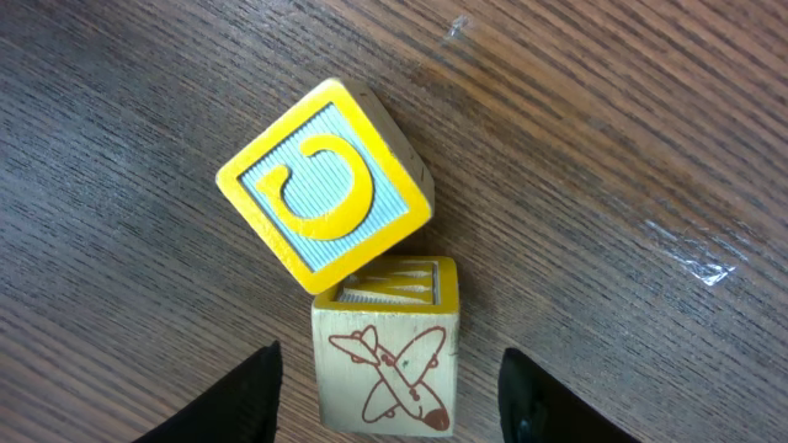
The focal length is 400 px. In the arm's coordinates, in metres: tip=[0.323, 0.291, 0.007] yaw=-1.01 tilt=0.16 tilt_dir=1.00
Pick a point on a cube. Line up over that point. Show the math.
Cube: pixel (387, 315)
Spot straight below the gripper: (389, 366)
Gap right in the picture ≈ 0.000 m
Gap up in the picture ≈ 0.021 m
Picture right, in the arm's axes = (cos(yaw), sin(yaw)) = (cos(-1.01), sin(-1.01)) = (0.532, -0.847)
Picture up, in the arm's axes = (-sin(yaw), cos(yaw)) = (0.847, 0.532)
Move = gap right × picture right + gap up × picture up = 0.000 × (0.532, -0.847) + 0.021 × (0.847, 0.532) = (0.018, 0.011) m
Goal = tip + move = (0.323, 0.291) + (0.018, 0.011) = (0.341, 0.302) m
Length of the move = √(0.018² + 0.011²) = 0.021 m
Lined up before the move (within 0.02 m)? 0.021 ≥ 0.02, so no
